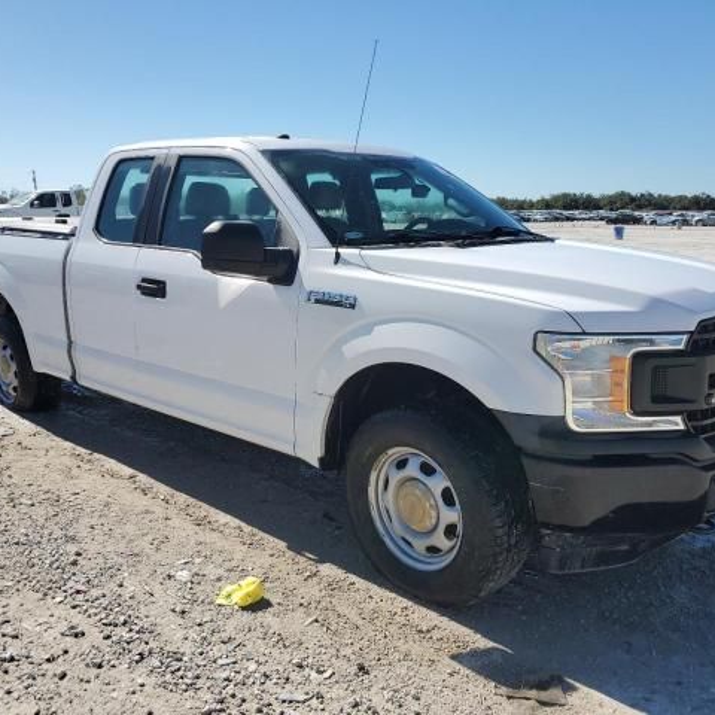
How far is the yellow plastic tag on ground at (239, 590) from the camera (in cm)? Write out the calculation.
Opposite edges: (215, 602), (263, 582)
Actual span ≈ 22.3 cm
Span in pixels = √((263 − 215)² + (602 − 582)²) = 52 px
Focal length ≈ 820 px
Depth = focal length × actual span / span in pixels = 820 × 22.3 / 52 = 351.7 cm
